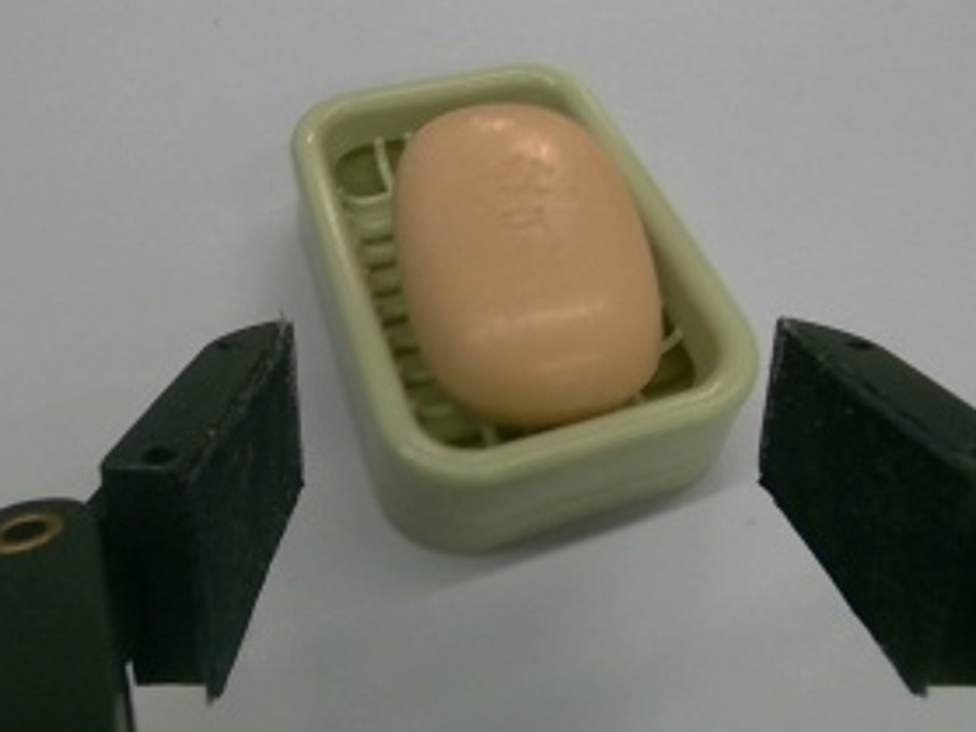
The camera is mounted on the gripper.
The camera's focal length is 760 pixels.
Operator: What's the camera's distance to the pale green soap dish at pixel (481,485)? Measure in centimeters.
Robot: Approximately 14.5 cm.
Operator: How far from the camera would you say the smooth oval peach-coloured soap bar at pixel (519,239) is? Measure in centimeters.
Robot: Approximately 16.4 cm.
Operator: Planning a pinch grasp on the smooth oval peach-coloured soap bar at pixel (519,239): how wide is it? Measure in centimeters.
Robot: Approximately 5.6 cm.
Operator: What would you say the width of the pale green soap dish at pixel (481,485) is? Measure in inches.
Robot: Approximately 3.4 in.
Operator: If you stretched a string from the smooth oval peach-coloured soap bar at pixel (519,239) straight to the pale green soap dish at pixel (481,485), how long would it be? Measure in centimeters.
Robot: Approximately 5.3 cm.
